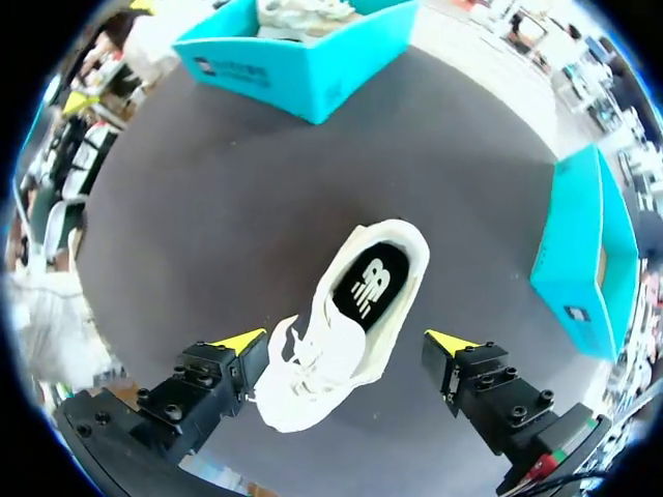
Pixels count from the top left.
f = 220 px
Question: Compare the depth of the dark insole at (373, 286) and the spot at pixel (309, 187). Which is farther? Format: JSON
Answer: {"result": "spot at pixel (309, 187)"}

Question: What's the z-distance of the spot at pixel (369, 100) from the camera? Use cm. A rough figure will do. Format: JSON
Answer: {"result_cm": 28}

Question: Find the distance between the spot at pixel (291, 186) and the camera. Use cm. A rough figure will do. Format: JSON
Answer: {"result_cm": 27}

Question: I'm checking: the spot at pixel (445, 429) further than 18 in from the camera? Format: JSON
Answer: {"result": false}

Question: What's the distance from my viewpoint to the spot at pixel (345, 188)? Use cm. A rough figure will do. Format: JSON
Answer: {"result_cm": 27}

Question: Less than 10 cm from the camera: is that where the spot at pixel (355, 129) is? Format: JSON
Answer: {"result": false}

